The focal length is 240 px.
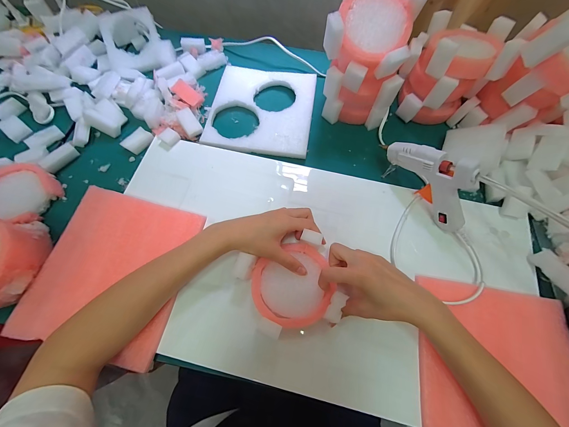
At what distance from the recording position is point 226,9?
57.5 centimetres

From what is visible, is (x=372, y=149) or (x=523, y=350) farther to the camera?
(x=372, y=149)

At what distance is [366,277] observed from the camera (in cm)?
25.6

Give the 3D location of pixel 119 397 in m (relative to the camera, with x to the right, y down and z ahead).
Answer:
(-0.598, 0.666, 0.879)

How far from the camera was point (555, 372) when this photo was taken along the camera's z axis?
275 millimetres

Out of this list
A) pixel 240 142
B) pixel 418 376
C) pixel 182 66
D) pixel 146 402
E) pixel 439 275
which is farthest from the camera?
pixel 146 402

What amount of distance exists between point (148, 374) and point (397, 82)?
118.9cm

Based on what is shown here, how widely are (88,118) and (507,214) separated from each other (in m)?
0.669

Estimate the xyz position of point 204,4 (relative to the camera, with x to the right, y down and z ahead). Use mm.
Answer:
(-193, -500, 582)

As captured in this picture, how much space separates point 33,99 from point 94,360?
0.456m

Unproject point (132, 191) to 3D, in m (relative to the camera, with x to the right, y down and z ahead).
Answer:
(-0.233, -0.034, 0.373)

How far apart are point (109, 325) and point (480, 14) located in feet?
2.424

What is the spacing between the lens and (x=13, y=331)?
0.921ft

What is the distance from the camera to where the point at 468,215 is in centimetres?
36.1

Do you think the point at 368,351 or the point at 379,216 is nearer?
the point at 368,351

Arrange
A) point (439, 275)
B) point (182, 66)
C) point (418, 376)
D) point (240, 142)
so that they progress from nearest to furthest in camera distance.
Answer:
1. point (418, 376)
2. point (439, 275)
3. point (240, 142)
4. point (182, 66)

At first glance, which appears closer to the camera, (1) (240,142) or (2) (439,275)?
(2) (439,275)

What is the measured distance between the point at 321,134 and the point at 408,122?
0.159 m

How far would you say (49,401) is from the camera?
0.204 meters

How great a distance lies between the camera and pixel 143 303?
255 mm

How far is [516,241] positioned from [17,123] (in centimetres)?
80.6

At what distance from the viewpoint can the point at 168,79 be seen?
1.458 ft

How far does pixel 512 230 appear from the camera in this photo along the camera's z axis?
0.347 metres
